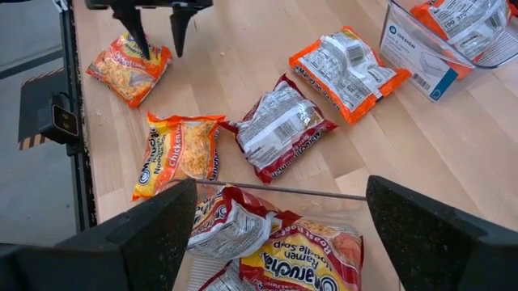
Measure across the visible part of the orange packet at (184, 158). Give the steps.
Actual size ≈ 10.6 cm
Edges: (146, 154), (217, 162)
Size in the image = sqrt((217 - 146)^2 + (162 - 154)^2) = 71 px
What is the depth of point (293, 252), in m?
0.260
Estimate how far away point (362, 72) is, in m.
0.380
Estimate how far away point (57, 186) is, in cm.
125.3
